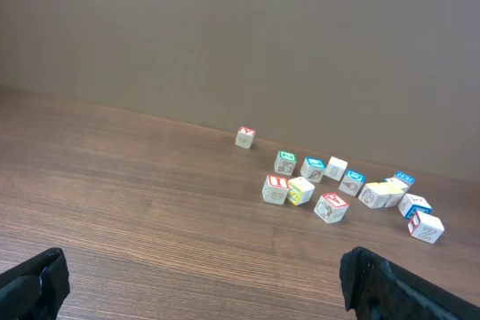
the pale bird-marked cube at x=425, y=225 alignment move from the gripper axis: 30.9 cm right / 19.1 cm down
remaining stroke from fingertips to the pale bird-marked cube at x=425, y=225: 25.7 cm
